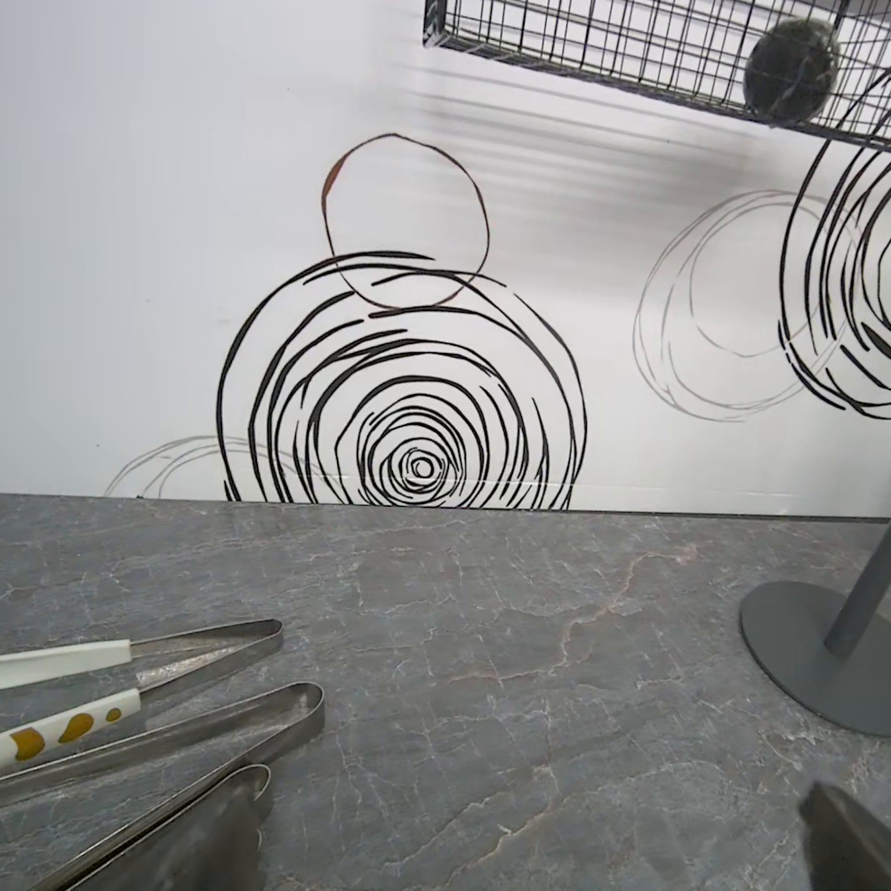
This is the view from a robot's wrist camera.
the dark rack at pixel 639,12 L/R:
right
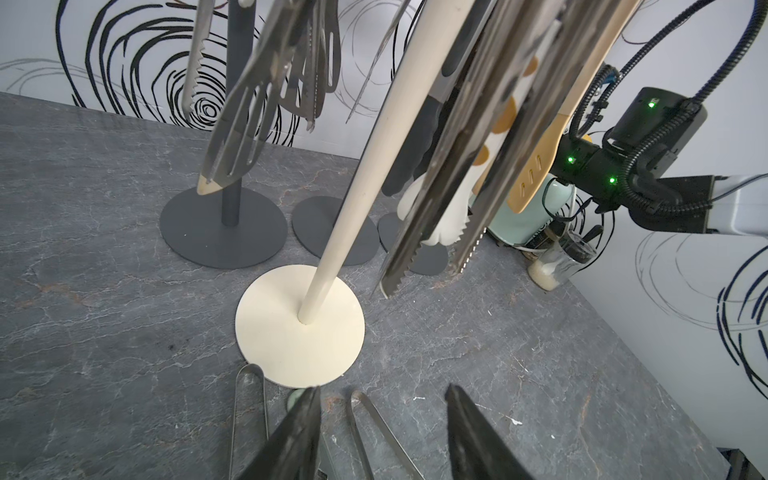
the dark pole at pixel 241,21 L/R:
left
